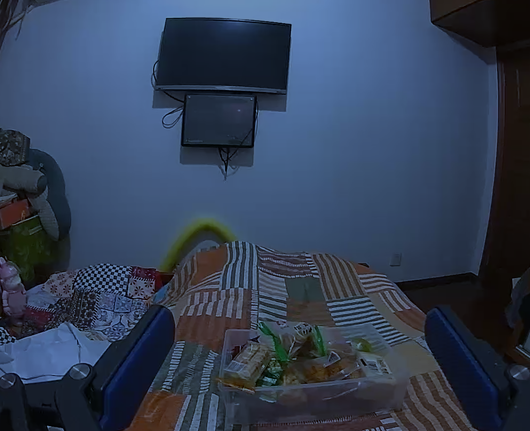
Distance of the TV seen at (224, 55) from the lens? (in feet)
4.9 ft
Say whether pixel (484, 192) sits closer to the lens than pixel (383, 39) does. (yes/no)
No
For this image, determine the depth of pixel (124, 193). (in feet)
5.3 ft
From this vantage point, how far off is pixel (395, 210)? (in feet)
6.2 ft
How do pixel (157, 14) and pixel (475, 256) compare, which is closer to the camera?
Pixel (157, 14)
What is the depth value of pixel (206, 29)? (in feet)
4.7 ft
